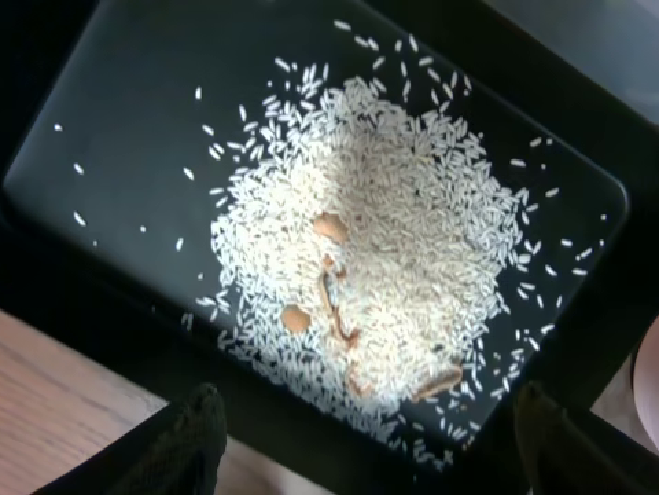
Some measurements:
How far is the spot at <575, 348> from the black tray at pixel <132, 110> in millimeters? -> 222
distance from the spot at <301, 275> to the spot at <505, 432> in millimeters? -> 124
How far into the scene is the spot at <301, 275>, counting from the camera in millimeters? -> 204
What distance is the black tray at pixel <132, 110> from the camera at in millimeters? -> 200
